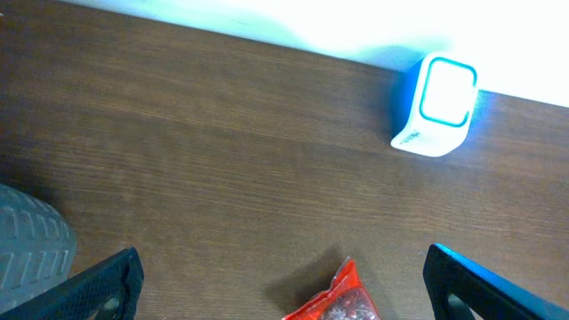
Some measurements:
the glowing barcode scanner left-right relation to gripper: Right.
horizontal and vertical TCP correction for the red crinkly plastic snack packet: 2 inches right / 9 inches down.
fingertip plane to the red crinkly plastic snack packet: 6 inches.
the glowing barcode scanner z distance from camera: 15 inches.
